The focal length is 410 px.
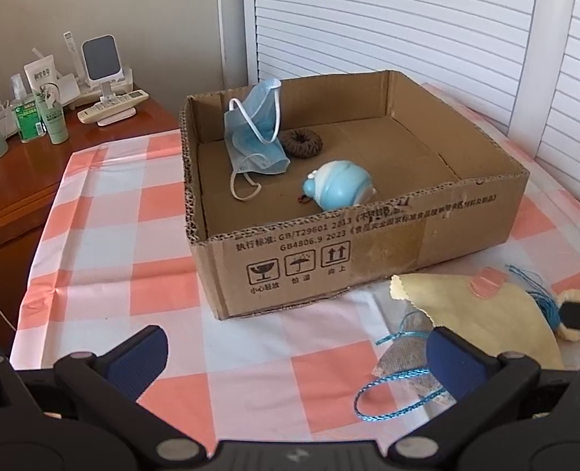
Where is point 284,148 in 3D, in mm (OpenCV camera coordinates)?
(-6, -90, 416)

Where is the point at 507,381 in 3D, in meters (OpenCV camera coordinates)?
(0.046, 0.031, 0.074)

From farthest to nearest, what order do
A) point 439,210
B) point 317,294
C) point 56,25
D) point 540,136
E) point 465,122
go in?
point 56,25 > point 540,136 > point 465,122 > point 317,294 > point 439,210

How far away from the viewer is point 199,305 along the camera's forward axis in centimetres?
28.9

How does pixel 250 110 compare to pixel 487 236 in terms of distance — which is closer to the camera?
pixel 487 236

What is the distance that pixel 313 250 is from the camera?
25.2 centimetres

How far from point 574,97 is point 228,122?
0.405 metres

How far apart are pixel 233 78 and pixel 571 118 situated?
0.868 metres

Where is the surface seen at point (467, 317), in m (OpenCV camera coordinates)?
(0.112, 0.052, 0.236)

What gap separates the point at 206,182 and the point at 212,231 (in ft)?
0.254

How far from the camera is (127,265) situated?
1.046 feet

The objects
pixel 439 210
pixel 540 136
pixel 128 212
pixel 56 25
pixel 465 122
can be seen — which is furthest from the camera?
pixel 56 25

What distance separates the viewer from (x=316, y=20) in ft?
2.464

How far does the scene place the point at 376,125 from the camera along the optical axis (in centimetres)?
46.0

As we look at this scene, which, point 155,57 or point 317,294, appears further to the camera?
point 155,57

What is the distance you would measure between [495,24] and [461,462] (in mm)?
580

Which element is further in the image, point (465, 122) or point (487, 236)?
point (465, 122)

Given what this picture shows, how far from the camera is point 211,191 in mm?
368

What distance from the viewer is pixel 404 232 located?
0.266m

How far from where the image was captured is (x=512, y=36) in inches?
17.47

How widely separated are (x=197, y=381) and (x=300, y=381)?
0.065 meters

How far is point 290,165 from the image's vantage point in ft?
1.299

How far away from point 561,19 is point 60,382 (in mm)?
535
